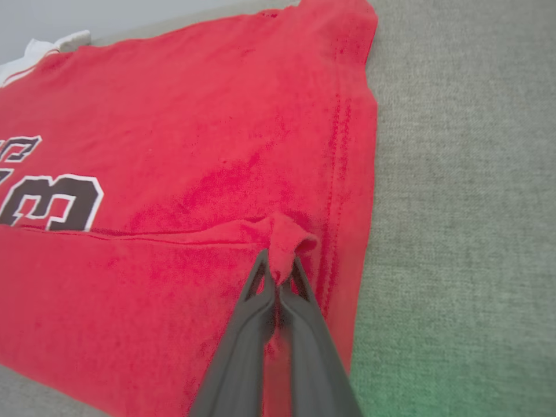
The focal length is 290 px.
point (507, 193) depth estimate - 4.5 in
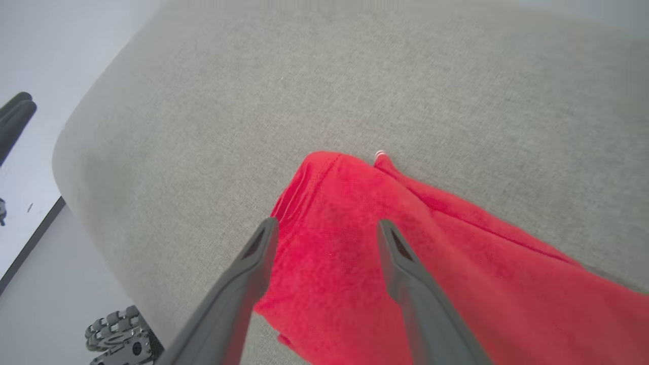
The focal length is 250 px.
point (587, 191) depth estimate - 6.4 in
